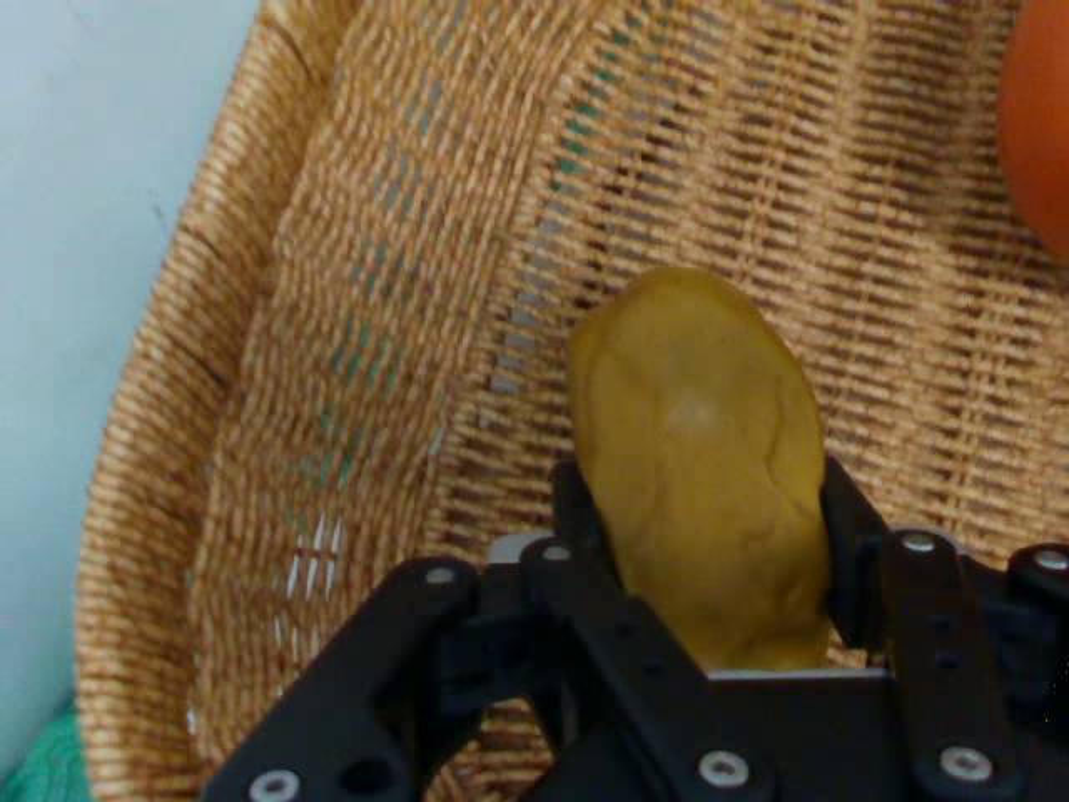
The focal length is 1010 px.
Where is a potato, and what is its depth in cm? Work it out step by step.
Position in the image: (702, 460)
Opposite edges: (581, 475), (823, 464)
Size in the image = sqrt((823 - 581)^2 + (475 - 464)^2) = 242 px
Physical size ≈ 4.2 cm
Distance from the camera = focal length * physical size / size in the image = 1010 * 4.2 / 242 = 17.5 cm
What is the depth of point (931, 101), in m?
0.258
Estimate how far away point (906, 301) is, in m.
0.244
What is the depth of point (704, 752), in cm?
9.5
